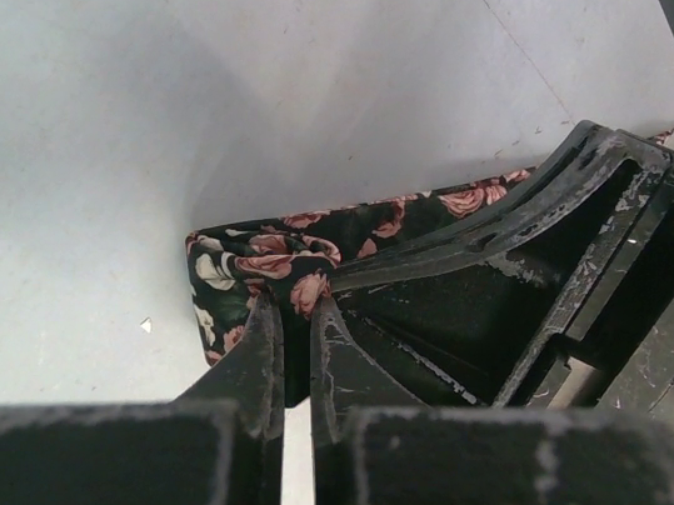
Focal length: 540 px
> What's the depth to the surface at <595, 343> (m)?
Around 0.131 m.
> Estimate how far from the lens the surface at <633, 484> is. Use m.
Around 0.032 m.
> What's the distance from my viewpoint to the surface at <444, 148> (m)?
Around 0.227 m.
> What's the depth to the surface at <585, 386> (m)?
Around 0.133 m.
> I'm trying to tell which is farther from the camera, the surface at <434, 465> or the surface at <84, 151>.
The surface at <84, 151>.
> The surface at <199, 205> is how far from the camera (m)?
Around 0.175 m.
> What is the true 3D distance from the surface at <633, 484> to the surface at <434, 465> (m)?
Around 0.012 m.
